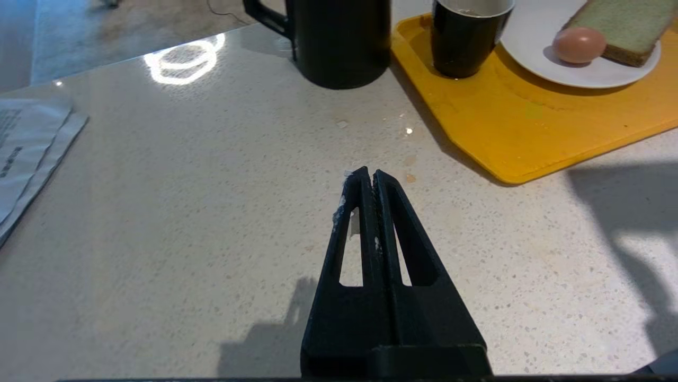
Next, the distance between the point at (581, 45) and the spot at (341, 42).
Going straight from the point at (581, 45) to the spot at (341, 42) covers 30 cm.
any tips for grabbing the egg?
grip gently, the shell could crack
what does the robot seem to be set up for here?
serving or setting up breakfast
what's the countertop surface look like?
pale with small speckles
Is the point at (265, 28) more remote from the camera than the spot at (341, 42)? True or false?
true
How far is the point at (143, 173) from me, looking through this camera?
Measured from the camera, the point at (143, 173) is 41 cm away.
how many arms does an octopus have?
eight
If you measured from the camera, would the mug at (466, 36) or the point at (492, 304) be closer?
When the mug at (466, 36) and the point at (492, 304) are compared by distance to the camera, the closer is the point at (492, 304).
